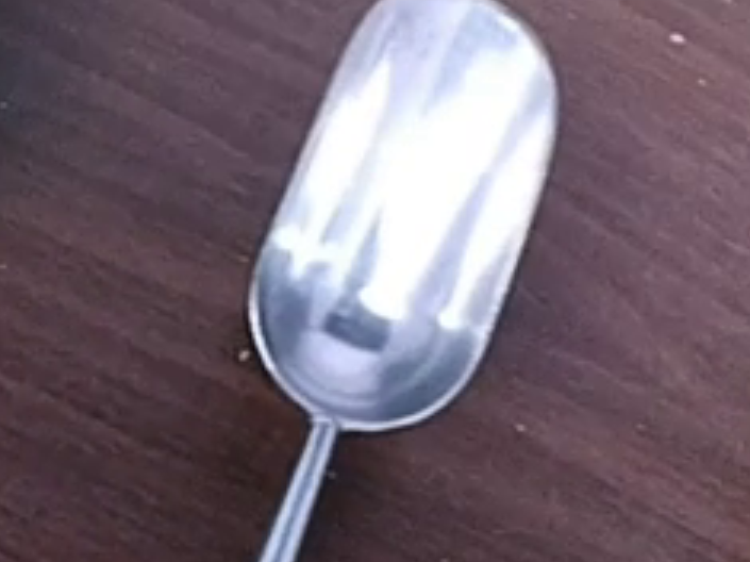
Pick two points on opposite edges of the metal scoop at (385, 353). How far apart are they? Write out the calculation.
Physical size ~ 5.4 cm
Edge pixels: (248, 302), (464, 383)
Size in pixels = sqrt((464 - 248)**2 + (383 - 302)**2) = 231 px
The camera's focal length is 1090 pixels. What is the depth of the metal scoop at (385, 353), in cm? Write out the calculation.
Depth = focal length * physical size / size in pixels = 1090 * 5.4 / 231 = 25.5 cm
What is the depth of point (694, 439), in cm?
29.7
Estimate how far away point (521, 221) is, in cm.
24.8
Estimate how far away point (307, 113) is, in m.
0.310
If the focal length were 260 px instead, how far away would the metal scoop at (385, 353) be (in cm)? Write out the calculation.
Depth = focal length * physical size / size in pixels = 260 * 5.4 / 231 = 6.1 cm
